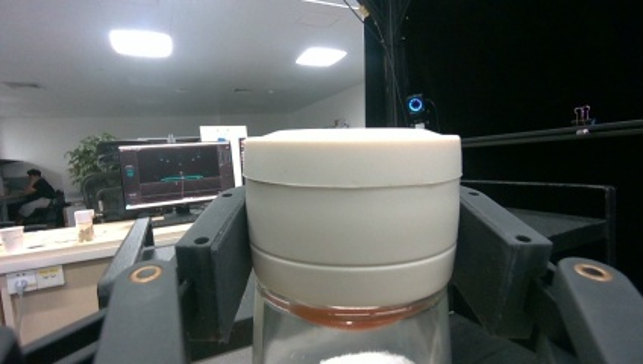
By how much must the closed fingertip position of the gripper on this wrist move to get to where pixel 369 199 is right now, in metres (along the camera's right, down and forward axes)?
(0.000, -0.004, -0.046)

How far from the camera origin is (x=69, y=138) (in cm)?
469.7

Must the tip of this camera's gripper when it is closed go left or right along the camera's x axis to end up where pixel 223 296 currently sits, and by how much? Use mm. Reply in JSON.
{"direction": "left", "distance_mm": 32}

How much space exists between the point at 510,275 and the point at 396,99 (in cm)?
146.2

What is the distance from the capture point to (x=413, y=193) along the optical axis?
0.229ft

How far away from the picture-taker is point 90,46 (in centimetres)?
336.4

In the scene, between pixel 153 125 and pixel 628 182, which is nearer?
pixel 628 182

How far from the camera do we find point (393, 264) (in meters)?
0.071

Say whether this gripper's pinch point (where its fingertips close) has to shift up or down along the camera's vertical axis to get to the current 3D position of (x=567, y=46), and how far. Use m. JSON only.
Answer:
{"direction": "up", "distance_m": 0.391}

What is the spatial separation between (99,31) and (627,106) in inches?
155.89

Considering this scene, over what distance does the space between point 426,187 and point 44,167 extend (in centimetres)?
592.4

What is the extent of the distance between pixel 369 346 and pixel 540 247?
4.3 cm

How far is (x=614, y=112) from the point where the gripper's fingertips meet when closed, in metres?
1.048

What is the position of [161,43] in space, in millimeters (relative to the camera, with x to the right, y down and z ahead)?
(-1692, -1474, 3462)

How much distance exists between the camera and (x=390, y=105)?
1506 mm

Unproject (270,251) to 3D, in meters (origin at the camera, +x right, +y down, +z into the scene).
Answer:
(-0.012, 0.016, 0.077)

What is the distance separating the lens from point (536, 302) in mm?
68

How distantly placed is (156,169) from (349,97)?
377.8 centimetres

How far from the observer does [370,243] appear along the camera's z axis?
6.9 cm

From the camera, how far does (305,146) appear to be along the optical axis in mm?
68

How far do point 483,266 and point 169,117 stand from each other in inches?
231.09

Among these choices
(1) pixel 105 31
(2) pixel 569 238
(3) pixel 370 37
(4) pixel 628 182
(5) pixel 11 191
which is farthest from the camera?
(5) pixel 11 191

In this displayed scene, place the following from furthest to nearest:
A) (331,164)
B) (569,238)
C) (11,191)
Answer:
(11,191) > (569,238) > (331,164)

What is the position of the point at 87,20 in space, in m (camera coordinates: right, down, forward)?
(-2.158, -1.493, 3.009)

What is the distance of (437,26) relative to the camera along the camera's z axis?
130.7cm

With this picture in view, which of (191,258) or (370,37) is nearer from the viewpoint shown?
(191,258)

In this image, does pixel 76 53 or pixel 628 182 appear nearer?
pixel 628 182
